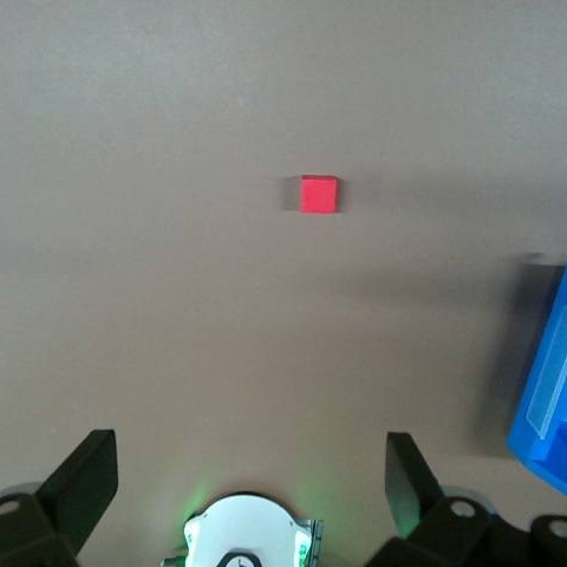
the red cube distance from lens - 18.7 inches
hand lateral shift for the red cube - right by 1.9 inches
Image vertical correction to aim the fingers at the red cube - up
